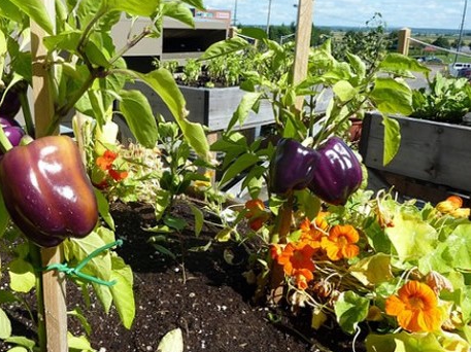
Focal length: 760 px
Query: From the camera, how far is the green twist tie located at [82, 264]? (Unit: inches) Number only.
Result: 29.9
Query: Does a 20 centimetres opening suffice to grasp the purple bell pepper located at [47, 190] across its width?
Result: Yes.
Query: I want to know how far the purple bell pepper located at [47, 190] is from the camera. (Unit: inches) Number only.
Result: 25.9
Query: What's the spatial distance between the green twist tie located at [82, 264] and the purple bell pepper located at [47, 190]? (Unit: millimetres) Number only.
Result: 130
